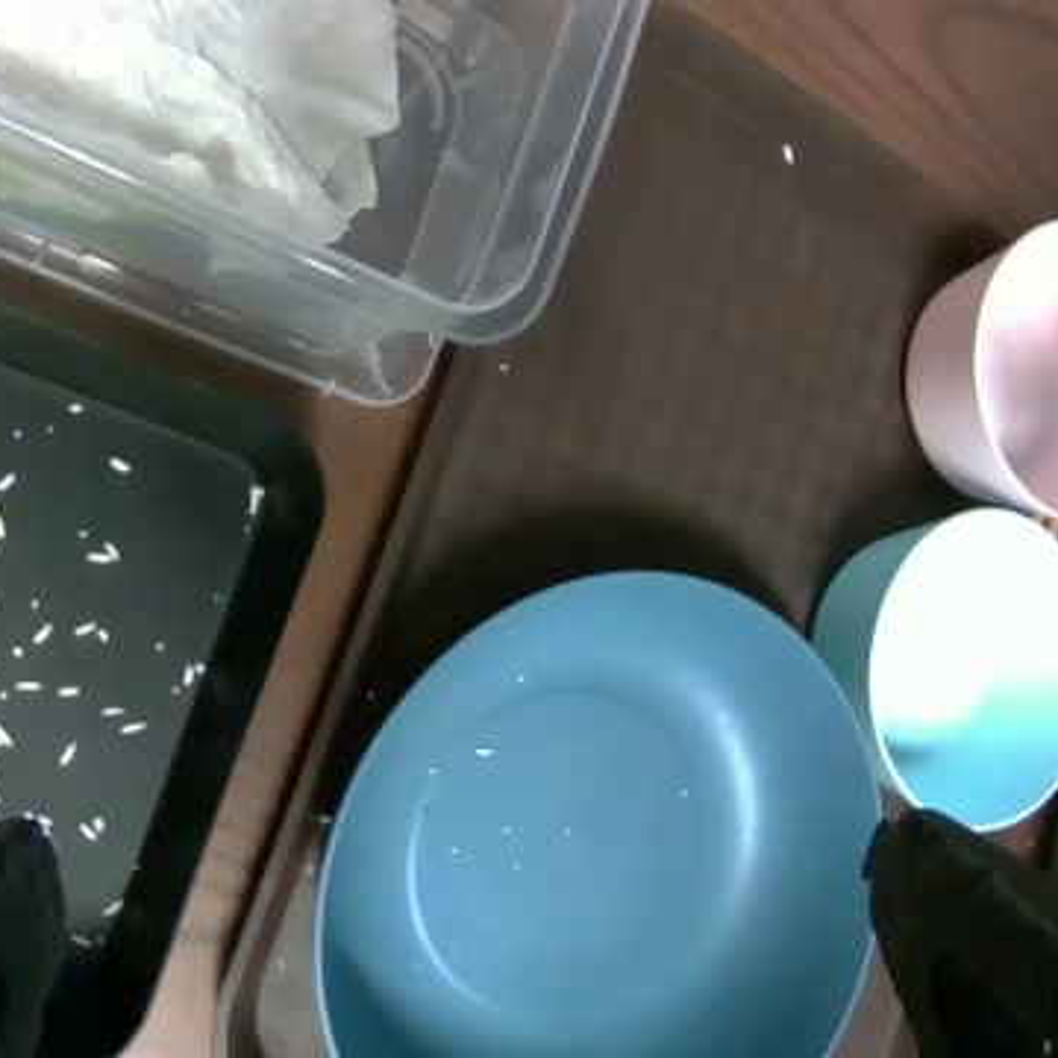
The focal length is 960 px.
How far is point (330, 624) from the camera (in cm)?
30.7
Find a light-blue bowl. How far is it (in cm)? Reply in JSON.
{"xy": [953, 630], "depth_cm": 39.3}
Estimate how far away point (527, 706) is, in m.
0.325
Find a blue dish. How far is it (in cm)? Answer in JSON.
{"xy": [592, 886], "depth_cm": 33.5}
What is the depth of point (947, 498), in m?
0.410
